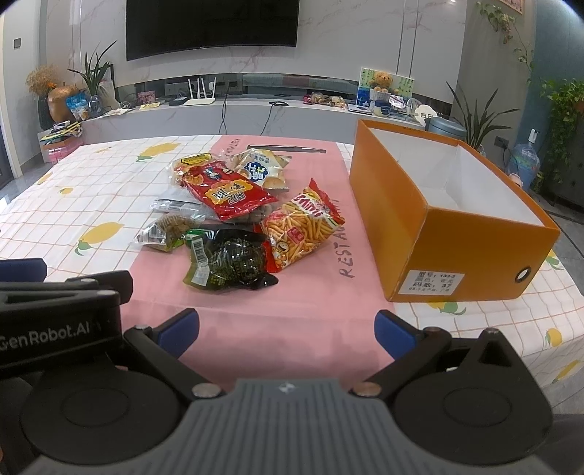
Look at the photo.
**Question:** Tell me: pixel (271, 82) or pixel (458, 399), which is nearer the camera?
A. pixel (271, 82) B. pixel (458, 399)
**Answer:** B. pixel (458, 399)

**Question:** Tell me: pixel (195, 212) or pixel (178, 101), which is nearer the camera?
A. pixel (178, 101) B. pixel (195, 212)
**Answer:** B. pixel (195, 212)

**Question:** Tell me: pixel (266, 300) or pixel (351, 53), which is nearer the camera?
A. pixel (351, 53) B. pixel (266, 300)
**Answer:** B. pixel (266, 300)

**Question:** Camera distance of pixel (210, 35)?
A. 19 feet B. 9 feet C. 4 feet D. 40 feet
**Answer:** C. 4 feet

